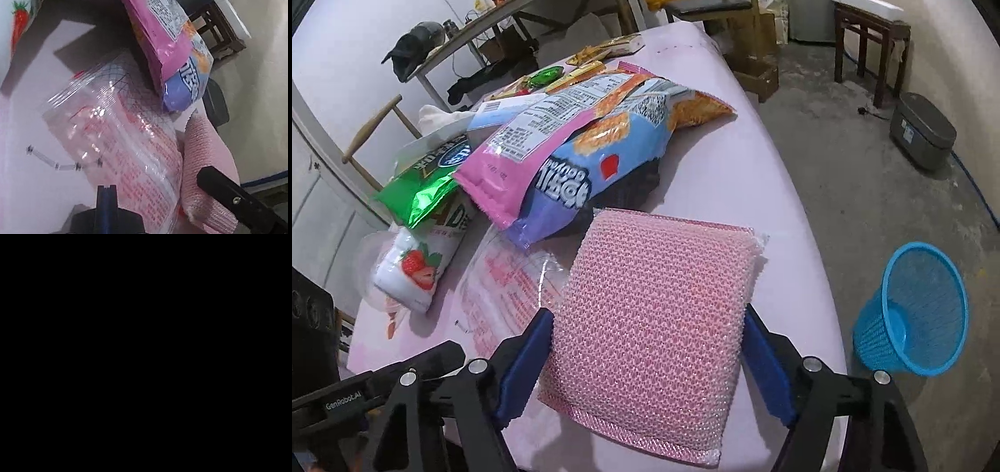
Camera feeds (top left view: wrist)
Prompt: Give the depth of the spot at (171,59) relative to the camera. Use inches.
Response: 8.3 in

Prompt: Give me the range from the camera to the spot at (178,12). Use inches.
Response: 9.5 in

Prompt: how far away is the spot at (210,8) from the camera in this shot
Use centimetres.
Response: 144.7 cm

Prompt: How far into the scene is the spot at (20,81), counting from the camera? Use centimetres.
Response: 14.8 cm

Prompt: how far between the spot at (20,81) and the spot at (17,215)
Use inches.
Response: 3.5 in

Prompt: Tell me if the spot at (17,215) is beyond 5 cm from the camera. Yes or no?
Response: yes

